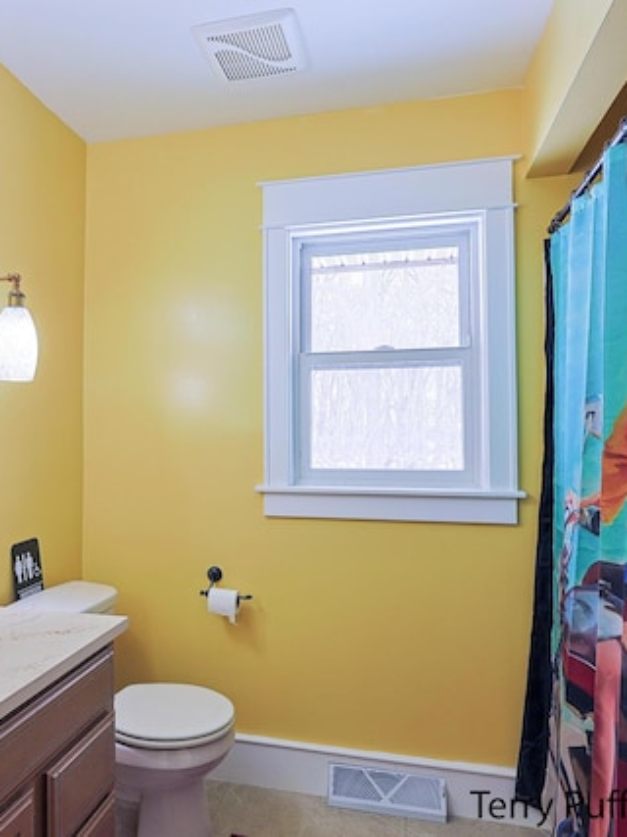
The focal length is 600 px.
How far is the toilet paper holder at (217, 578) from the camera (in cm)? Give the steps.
Endpoints: (207, 581), (252, 596)
Physical size ~ 18.0 cm
Size in pixels = sqrt((252 - 207)**2 + (596 - 581)**2) = 47 px
Depth = focal length * physical size / size in pixels = 600 * 18.0 / 47 = 229.8 cm
